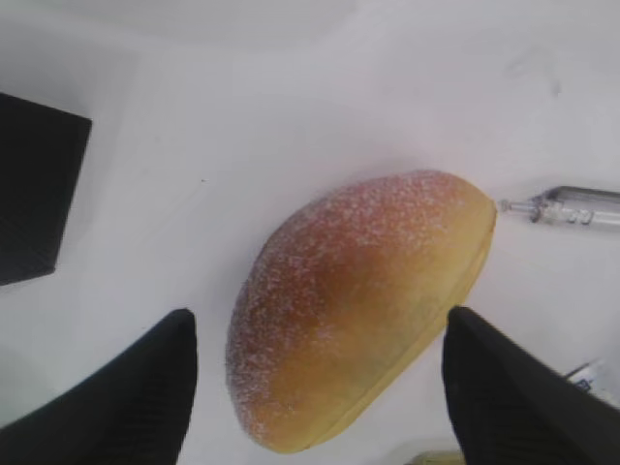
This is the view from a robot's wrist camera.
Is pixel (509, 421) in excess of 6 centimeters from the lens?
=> yep
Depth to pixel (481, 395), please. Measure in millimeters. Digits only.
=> 96
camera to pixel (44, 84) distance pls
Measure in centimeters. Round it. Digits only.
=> 21
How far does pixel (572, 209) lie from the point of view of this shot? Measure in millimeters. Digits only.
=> 182
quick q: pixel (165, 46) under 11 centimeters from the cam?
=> nope
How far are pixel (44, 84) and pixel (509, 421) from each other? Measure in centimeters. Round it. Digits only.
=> 22
